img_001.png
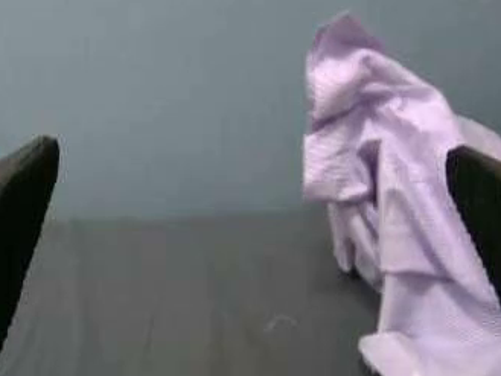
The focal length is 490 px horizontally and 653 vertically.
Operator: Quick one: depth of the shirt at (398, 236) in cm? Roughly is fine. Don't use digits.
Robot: Forty-six centimetres.
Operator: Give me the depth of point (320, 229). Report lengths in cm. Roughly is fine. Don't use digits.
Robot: Seventy centimetres.
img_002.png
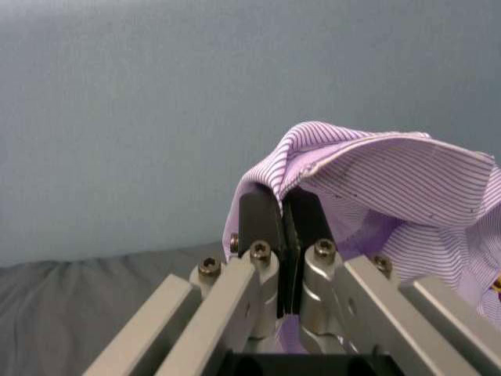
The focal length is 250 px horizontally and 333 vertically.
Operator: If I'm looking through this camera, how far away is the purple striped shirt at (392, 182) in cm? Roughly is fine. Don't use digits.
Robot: Thirteen centimetres.
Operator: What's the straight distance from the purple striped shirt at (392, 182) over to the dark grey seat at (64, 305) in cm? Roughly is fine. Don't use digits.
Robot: Fifty-two centimetres.
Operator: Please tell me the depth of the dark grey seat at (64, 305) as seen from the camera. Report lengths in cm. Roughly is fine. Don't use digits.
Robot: Forty-four centimetres.
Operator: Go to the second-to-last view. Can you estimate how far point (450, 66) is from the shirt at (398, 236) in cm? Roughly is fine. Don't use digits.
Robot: Thirty-eight centimetres.
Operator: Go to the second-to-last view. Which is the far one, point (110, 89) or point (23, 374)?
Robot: Point (110, 89).
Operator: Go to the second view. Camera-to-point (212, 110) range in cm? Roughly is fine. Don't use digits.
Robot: Forty-four centimetres.
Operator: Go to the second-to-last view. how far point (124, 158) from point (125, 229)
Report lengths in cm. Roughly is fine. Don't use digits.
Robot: Eleven centimetres.
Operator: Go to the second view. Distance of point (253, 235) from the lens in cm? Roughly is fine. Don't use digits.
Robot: Ten centimetres.
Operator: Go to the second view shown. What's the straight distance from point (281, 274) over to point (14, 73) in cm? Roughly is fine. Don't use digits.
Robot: Fifty centimetres.
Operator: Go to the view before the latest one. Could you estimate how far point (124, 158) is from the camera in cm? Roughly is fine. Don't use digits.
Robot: Eighty centimetres.
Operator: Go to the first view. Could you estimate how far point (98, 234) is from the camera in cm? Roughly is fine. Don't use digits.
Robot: Seventy-two centimetres.
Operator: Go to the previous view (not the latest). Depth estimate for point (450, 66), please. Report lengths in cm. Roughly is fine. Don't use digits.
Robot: Seventy-seven centimetres.
